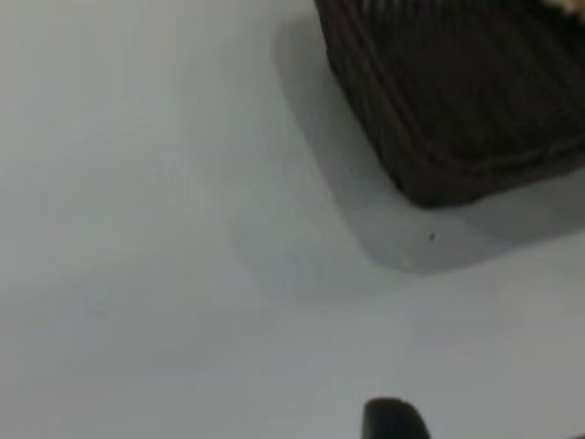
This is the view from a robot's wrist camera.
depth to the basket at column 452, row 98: 55.3 centimetres
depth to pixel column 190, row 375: 46.7 centimetres
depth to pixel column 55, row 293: 48.5 centimetres
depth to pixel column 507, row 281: 50.5 centimetres
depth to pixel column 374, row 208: 52.3 centimetres
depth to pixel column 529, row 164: 43.5 centimetres
